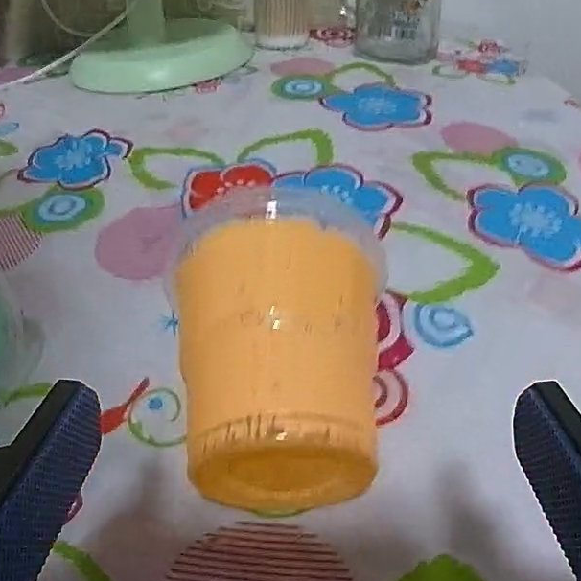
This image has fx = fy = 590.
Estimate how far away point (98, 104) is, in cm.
45.3
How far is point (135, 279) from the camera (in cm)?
26.5
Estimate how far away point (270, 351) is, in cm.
15.2
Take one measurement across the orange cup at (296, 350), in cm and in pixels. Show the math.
True span ≈ 5.8 cm
Endpoints: (177, 345), (377, 354)
Span in the image = √((377 − 177)² + (354 − 345)²) = 200 px
